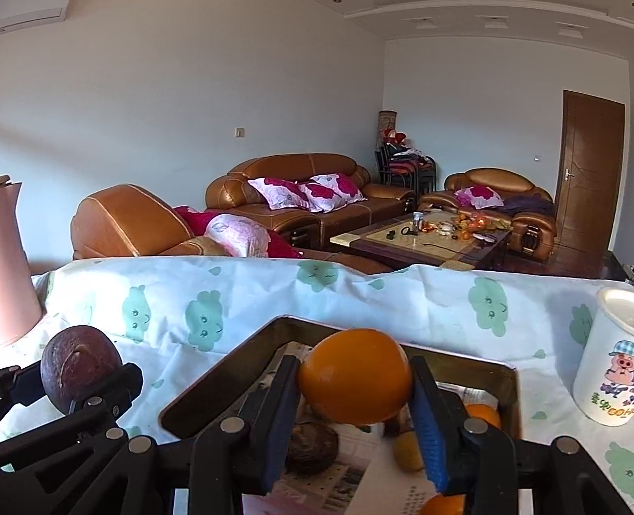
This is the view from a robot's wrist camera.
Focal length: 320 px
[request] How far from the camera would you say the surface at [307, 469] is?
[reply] around 158 mm
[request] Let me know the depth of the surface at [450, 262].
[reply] around 1426 mm
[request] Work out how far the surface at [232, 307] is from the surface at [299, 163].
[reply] around 2949 mm
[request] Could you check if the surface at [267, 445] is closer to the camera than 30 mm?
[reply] no
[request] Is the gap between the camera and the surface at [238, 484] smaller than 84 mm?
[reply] yes
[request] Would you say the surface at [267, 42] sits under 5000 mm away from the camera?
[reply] yes
